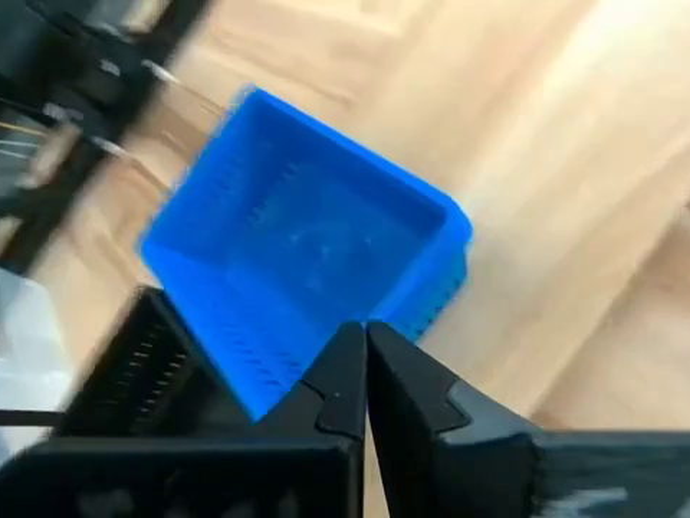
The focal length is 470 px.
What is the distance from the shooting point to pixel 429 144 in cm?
27.7

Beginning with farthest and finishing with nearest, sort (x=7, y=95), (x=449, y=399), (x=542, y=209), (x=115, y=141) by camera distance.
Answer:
(x=7, y=95) > (x=115, y=141) > (x=542, y=209) > (x=449, y=399)

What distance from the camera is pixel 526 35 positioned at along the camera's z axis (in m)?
0.268

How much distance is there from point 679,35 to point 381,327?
22.9 centimetres

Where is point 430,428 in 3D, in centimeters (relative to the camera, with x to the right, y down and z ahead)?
(1.1, 2.2, 6.1)

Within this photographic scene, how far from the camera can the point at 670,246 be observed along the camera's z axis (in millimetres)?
238

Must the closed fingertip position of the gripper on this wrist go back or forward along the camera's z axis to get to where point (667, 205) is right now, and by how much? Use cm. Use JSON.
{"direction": "forward", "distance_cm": 9.7}

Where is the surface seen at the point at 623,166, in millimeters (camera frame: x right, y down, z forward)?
(128, -43, 220)

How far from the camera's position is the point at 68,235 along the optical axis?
0.556 meters

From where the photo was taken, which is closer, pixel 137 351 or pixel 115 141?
pixel 137 351

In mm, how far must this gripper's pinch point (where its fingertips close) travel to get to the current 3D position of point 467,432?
51

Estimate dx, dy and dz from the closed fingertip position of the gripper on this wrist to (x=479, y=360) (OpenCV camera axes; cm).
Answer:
(5.8, 2.9, 11.4)

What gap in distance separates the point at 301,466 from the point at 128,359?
0.266 m

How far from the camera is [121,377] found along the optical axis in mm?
268

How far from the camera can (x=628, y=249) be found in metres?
0.208

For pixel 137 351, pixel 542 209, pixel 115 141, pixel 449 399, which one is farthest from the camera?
pixel 115 141

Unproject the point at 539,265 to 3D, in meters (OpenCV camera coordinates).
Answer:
(0.092, 0.003, 0.224)

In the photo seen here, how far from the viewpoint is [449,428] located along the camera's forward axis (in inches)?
2.39

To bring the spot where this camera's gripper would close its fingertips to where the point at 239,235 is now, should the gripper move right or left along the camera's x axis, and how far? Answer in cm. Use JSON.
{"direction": "left", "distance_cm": 7.5}

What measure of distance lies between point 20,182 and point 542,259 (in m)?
0.760

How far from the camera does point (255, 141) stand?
275 millimetres

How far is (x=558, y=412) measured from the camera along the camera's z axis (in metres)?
0.238

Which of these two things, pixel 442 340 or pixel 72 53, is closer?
pixel 442 340

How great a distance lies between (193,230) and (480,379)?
0.595 ft

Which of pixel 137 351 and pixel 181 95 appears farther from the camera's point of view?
pixel 181 95

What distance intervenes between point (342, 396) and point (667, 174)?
0.208 metres

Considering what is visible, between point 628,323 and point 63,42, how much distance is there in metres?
0.557
